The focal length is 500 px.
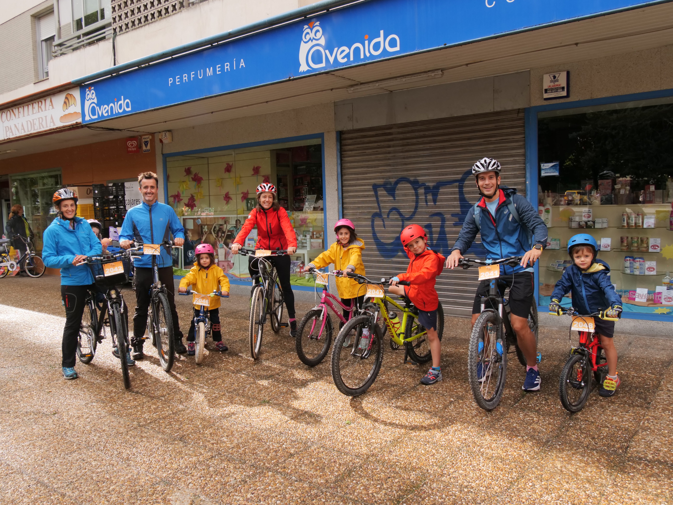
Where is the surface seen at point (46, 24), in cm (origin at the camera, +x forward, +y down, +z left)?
(1334, -604, 768)

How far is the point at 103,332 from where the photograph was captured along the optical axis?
6066 mm

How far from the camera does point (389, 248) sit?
756 centimetres

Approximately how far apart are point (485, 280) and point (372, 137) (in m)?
3.93

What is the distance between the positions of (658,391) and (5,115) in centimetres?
1271

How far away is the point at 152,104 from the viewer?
24.9ft

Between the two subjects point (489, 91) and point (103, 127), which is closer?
point (489, 91)

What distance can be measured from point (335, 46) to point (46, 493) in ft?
15.8

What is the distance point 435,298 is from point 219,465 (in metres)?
2.21

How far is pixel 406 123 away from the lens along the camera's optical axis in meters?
7.24

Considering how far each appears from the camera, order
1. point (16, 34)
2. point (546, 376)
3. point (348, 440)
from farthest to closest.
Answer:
1. point (16, 34)
2. point (546, 376)
3. point (348, 440)

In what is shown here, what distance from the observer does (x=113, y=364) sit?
5.44 m

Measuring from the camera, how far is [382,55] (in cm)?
524

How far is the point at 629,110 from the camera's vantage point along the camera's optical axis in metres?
5.76

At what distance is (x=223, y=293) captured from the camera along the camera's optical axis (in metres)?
5.34

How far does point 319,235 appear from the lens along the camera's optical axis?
336 inches

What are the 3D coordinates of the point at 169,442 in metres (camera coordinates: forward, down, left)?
(3.57, 1.34, 1.18)

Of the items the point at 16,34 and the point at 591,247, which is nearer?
the point at 591,247

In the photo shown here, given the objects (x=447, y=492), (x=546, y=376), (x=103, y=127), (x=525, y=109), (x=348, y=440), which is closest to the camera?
(x=447, y=492)

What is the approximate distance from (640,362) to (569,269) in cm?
163

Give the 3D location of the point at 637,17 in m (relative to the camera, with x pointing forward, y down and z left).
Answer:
(4.39, -2.04, -2.62)

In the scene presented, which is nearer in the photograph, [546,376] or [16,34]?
[546,376]

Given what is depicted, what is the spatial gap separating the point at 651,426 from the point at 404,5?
425 centimetres
